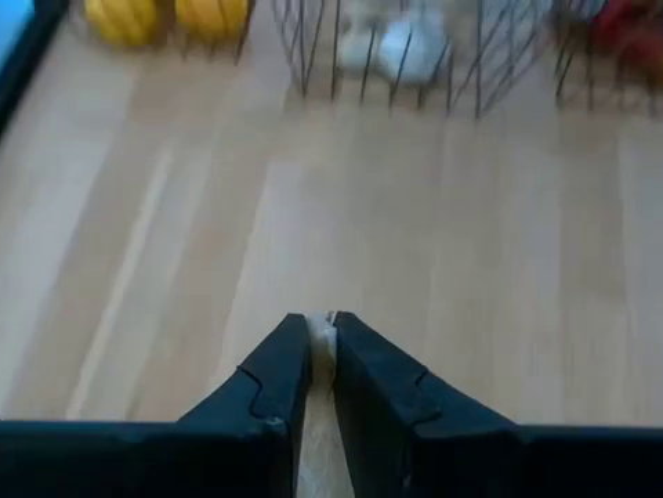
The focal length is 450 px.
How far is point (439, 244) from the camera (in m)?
0.337
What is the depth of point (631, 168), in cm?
35.5
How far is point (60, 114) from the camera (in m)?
0.397
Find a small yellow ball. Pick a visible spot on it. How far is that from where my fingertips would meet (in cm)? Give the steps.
Where the fingertips would meet: at (323, 331), depth: about 11.0 cm
Small yellow ball: at (119, 28), depth: about 40.6 cm
Ahead = object depth - fingertip depth = 40.6 - 11.0 = 29.6 cm
Right of the fingertips: about -15.8 cm
Down from the fingertips: about -22.4 cm
Distance = sqrt(ahead^2 + right^2 + down^2) = sqrt(29.6^2 + (-15.8)^2 + (-22.4)^2) = 40.3 cm
